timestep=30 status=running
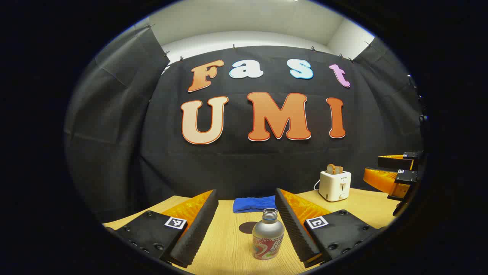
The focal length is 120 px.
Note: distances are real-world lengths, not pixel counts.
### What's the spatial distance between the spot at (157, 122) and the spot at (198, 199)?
about 818 mm

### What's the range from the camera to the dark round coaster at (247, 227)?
about 325 mm

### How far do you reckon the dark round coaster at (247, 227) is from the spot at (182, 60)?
about 1348 mm

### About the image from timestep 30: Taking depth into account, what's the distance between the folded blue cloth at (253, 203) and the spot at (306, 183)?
about 364 mm

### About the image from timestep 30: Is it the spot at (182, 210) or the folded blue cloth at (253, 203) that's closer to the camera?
the spot at (182, 210)

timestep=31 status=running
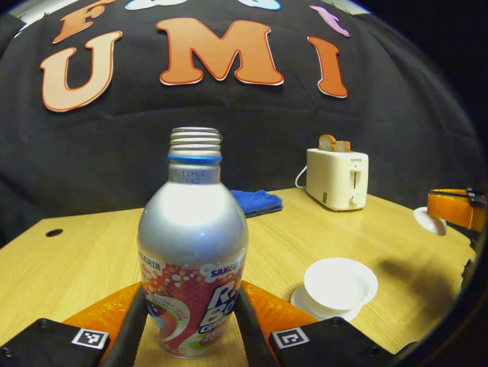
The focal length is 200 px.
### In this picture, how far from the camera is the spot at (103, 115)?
about 411 mm

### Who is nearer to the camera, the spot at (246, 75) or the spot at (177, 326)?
the spot at (177, 326)

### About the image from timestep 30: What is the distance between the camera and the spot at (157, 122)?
about 687 mm

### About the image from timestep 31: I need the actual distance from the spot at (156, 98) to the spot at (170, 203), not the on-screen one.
about 496 mm

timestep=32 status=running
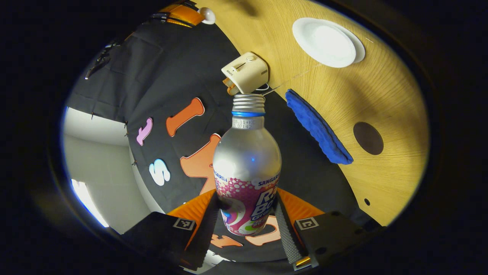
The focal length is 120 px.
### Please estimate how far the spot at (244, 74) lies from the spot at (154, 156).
about 818 mm

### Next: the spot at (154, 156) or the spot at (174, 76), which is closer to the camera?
the spot at (174, 76)

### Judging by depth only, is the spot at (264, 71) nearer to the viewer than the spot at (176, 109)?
yes

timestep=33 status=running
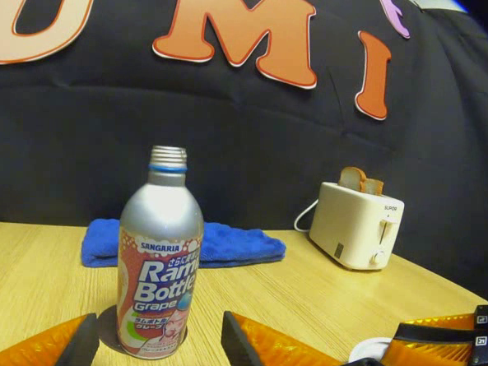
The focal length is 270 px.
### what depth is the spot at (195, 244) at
about 166 mm

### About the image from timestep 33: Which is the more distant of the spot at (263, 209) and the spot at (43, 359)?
the spot at (263, 209)

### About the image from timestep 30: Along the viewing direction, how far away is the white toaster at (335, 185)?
about 422 mm

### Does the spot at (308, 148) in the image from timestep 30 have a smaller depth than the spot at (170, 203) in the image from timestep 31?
no

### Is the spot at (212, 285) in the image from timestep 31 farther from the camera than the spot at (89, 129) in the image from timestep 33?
no

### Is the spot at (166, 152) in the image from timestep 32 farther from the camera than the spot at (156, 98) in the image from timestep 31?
yes

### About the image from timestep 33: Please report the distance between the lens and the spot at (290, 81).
about 545 mm

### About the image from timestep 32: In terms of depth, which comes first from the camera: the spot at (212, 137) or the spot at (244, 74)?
the spot at (244, 74)

